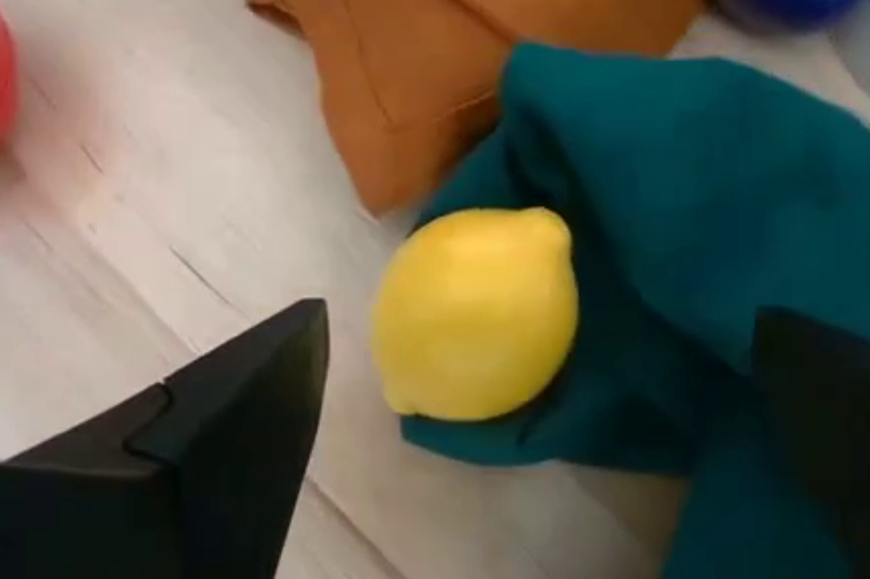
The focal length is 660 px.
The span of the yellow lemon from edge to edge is 44 mm.
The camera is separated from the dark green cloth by 130 mm.
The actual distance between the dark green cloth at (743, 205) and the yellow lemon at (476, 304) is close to 56 mm.
